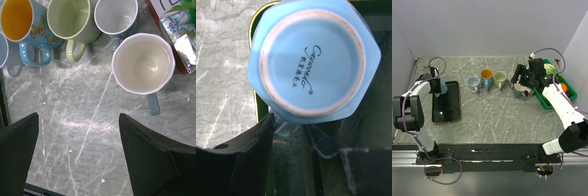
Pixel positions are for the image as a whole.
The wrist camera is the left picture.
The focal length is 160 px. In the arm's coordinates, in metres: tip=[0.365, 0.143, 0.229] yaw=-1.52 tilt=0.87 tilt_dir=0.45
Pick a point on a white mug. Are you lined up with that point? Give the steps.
White mug: pixel (143, 63)
Where the gripper would land, going straight down: (124, 96)
Offset right in the picture: about 0.037 m
Offset up in the picture: about 0.069 m
Picture right, in the arm's axes = (cos(yaw), sin(yaw)) = (cos(-1.52), sin(-1.52)) = (0.051, -0.999)
Picture up, in the arm's axes = (-sin(yaw), cos(yaw)) = (0.999, 0.051)
Move = offset right * picture right + offset up * picture up = 0.037 * (0.051, -0.999) + 0.069 * (0.999, 0.051) = (0.071, -0.033) m
Target = tip + move = (0.365, 0.143) + (0.071, -0.033) = (0.436, 0.110) m
Length of the move = sqrt(0.071^2 + (-0.033)^2) = 0.078 m
Lined up (within 0.02 m)? 0.078 >= 0.02, so no
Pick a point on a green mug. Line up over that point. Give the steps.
Green mug: pixel (71, 16)
Where the gripper would land, going straight down: (124, 96)
Offset right in the picture: about -0.109 m
Offset up in the picture: about 0.171 m
Picture right, in the arm's axes = (cos(yaw), sin(yaw)) = (cos(-1.52), sin(-1.52)) = (0.051, -0.999)
Picture up, in the arm's axes = (-sin(yaw), cos(yaw)) = (0.999, 0.051)
Move = offset right * picture right + offset up * picture up = -0.109 * (0.051, -0.999) + 0.171 * (0.999, 0.051) = (0.165, 0.118) m
Target = tip + move = (0.365, 0.143) + (0.165, 0.118) = (0.530, 0.261) m
Length of the move = sqrt(0.165^2 + 0.118^2) = 0.203 m
Lined up before the move (within 0.02 m)? 0.203 >= 0.02, so no
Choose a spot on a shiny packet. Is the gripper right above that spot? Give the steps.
Shiny packet: pixel (185, 34)
Where the gripper would land, going straight down: (124, 96)
Offset right in the picture: about 0.101 m
Offset up in the picture: about 0.107 m
Picture right, in the arm's axes = (cos(yaw), sin(yaw)) = (cos(-1.52), sin(-1.52)) = (0.051, -0.999)
Picture up, in the arm's axes = (-sin(yaw), cos(yaw)) = (0.999, 0.051)
Move = offset right * picture right + offset up * picture up = 0.101 * (0.051, -0.999) + 0.107 * (0.999, 0.051) = (0.112, -0.095) m
Target = tip + move = (0.365, 0.143) + (0.112, -0.095) = (0.477, 0.048) m
Length of the move = sqrt(0.112^2 + (-0.095)^2) = 0.147 m
Lined up (within 0.02 m)? 0.147 >= 0.02, so no
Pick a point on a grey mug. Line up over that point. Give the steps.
Grey mug: pixel (115, 14)
Where the gripper would land, going straight down: (124, 96)
Offset right in the picture: about -0.015 m
Offset up in the picture: about 0.161 m
Picture right, in the arm's axes = (cos(yaw), sin(yaw)) = (cos(-1.52), sin(-1.52)) = (0.051, -0.999)
Picture up, in the arm's axes = (-sin(yaw), cos(yaw)) = (0.999, 0.051)
Move = offset right * picture right + offset up * picture up = -0.015 * (0.051, -0.999) + 0.161 * (0.999, 0.051) = (0.160, 0.023) m
Target = tip + move = (0.365, 0.143) + (0.160, 0.023) = (0.525, 0.166) m
Length of the move = sqrt(0.160^2 + 0.023^2) = 0.162 m
Lined up before the move (within 0.02 m)? 0.162 >= 0.02, so no
